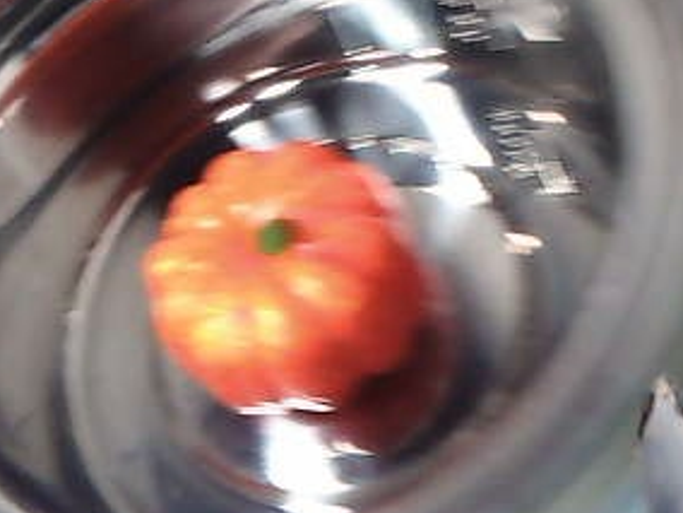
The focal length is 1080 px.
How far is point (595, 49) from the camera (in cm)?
28.7
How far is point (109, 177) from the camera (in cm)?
38.5
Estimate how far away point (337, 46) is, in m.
0.375
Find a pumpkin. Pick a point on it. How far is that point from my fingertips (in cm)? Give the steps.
Where the fingertips would meet: at (263, 420), depth ≈ 13.4 cm
Pumpkin: at (282, 270), depth ≈ 29.7 cm
Ahead = object depth − fingertip depth = 29.7 − 13.4 = 16.3 cm
Right of the fingertips ≈ 0.5 cm
Down from the fingertips ≈ -0.9 cm
Distance = √(ahead² + right² + down²) = √(16.3² + 0.5² + (-0.9)²) = 16.3 cm
